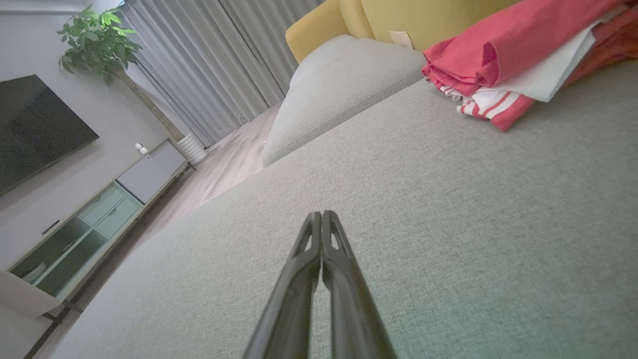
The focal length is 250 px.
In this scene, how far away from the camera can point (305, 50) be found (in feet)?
8.559

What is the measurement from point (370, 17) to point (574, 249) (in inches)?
59.23

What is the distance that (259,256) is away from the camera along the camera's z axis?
0.843ft

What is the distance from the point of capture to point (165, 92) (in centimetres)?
364.6

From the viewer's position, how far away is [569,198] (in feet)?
0.475

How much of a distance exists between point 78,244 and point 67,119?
1286 millimetres

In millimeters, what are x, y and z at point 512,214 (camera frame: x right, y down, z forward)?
(126, 10, 157)

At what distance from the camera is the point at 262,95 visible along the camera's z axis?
3711 mm

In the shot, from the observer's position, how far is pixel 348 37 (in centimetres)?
183.4

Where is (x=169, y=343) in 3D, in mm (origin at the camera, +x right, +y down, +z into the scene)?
(-153, 148, 245)

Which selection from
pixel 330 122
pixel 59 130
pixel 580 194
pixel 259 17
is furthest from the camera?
pixel 259 17

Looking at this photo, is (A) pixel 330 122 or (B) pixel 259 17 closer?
(A) pixel 330 122

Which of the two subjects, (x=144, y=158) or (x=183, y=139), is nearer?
(x=144, y=158)

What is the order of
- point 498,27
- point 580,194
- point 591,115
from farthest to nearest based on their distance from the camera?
point 498,27, point 591,115, point 580,194

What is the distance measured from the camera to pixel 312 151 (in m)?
0.396

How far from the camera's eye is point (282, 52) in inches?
133.95

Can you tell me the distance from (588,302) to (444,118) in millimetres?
205

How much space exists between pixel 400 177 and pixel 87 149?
3.181 meters

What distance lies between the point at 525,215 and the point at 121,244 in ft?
9.447

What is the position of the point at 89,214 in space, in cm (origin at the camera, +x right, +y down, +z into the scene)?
(-175.6, 11.5, 181.7)

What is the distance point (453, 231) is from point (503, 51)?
14.6 centimetres

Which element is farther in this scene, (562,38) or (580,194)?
(562,38)

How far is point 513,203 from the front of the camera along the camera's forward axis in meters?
0.161
